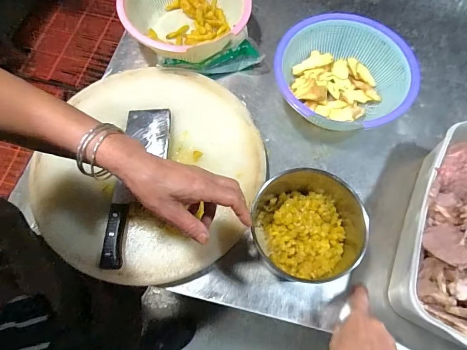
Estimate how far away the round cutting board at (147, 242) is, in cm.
56.9
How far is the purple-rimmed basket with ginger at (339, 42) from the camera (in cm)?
61.9
